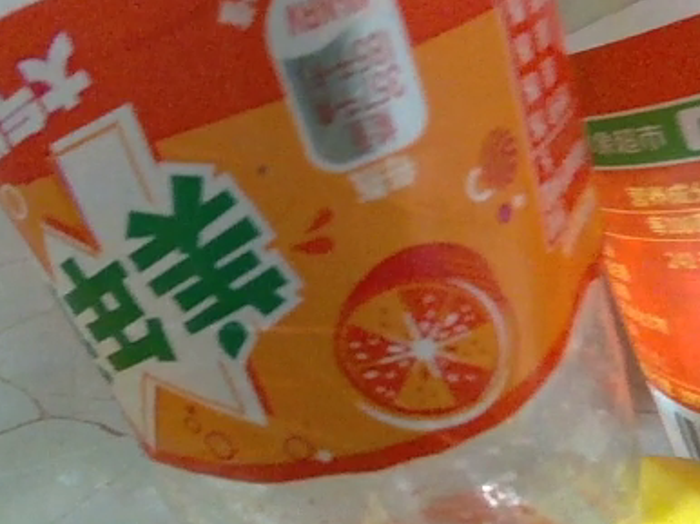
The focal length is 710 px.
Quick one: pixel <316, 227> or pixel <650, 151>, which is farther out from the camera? pixel <650, 151>
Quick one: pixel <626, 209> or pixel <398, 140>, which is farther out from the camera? pixel <626, 209>
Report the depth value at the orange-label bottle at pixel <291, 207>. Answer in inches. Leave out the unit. 2.0
